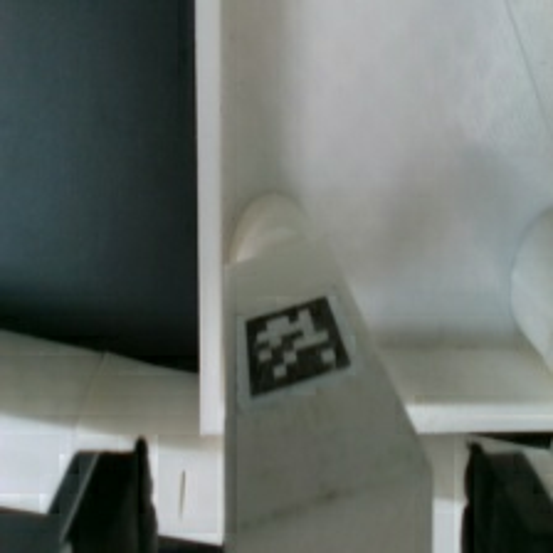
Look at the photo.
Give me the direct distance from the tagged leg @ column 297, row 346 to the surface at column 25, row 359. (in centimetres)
Around 10.9 cm, point to point.
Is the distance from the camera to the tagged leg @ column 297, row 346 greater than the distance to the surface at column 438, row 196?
no
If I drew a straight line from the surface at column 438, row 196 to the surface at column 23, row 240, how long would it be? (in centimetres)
approx 15.5 cm
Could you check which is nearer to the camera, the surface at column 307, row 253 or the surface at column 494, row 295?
The surface at column 307, row 253 is the nearer one.
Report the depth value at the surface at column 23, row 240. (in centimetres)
The surface at column 23, row 240 sits about 14.2 cm away.
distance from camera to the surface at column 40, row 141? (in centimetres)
Maybe 13.5 cm.
